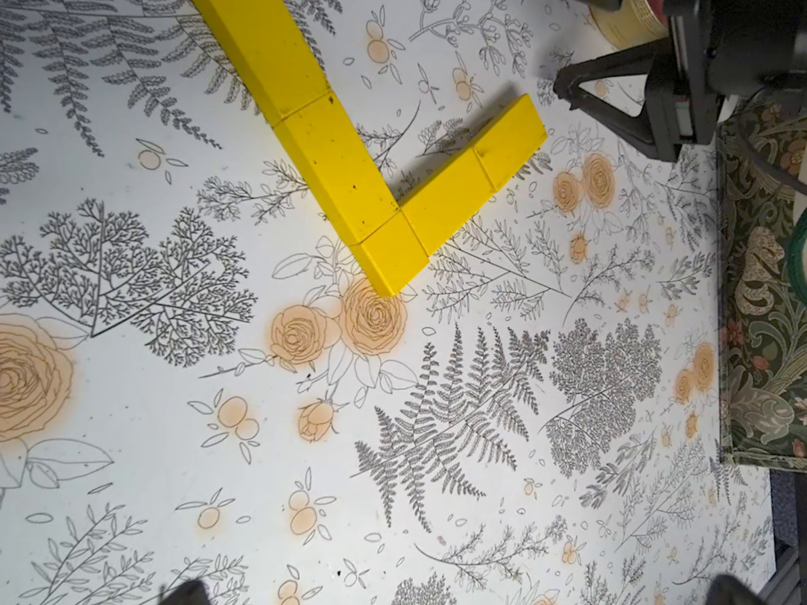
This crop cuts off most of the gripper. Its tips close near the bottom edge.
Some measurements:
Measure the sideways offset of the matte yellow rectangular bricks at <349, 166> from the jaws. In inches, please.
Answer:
left by 1.9
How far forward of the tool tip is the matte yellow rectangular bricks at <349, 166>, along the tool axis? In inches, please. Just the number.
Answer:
7.0
